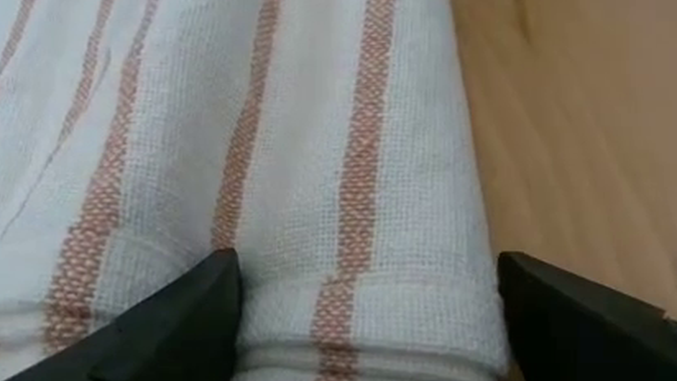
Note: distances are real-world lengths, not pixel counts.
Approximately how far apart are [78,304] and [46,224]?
19 mm

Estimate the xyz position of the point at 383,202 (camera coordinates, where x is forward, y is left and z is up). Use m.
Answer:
(0.106, -0.009, -0.002)

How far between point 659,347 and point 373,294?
1.76 inches

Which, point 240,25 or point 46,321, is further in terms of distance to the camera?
point 240,25

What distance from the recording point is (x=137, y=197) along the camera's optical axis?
0.325 feet

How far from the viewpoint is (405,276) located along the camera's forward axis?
98mm

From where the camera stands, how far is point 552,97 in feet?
0.43

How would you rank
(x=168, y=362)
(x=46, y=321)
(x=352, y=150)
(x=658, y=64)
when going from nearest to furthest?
(x=168, y=362), (x=46, y=321), (x=352, y=150), (x=658, y=64)

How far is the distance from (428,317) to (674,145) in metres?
0.07

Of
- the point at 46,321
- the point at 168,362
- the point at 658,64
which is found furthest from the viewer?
the point at 658,64

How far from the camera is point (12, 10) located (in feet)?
0.54

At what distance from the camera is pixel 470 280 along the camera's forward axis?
0.318 feet

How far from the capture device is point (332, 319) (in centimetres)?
9.4

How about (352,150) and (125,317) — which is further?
(352,150)

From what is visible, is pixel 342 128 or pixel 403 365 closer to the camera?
pixel 403 365

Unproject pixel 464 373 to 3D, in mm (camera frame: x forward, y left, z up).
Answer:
(91, -21, -31)

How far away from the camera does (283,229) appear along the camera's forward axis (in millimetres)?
108

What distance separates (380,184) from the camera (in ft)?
0.35

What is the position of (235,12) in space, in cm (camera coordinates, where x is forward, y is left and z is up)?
(12.8, 2.5, 4.3)

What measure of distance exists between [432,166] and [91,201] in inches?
2.61

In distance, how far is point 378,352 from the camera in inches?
3.61

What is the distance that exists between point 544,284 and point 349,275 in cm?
3.4

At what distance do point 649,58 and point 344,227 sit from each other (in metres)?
0.09
